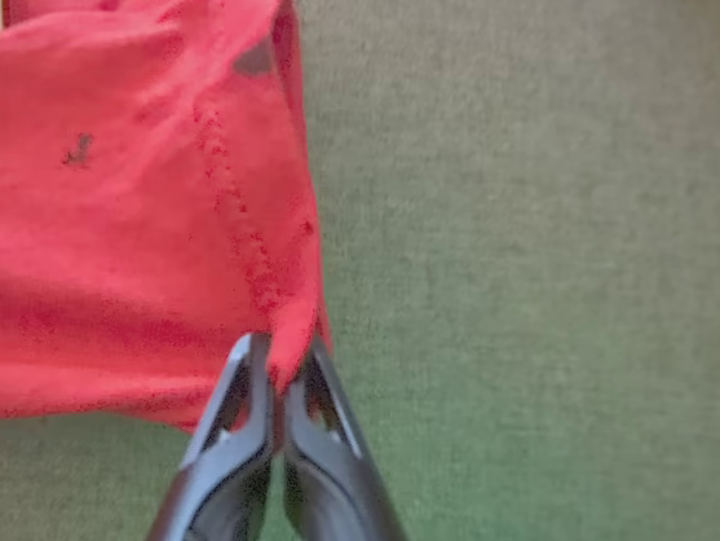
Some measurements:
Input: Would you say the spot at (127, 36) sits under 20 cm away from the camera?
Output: yes
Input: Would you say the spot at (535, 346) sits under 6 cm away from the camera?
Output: no
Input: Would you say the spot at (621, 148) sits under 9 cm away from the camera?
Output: no
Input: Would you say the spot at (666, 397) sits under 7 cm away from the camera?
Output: no
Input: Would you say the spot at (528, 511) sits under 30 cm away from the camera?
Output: yes
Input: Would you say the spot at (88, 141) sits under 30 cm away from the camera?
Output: yes
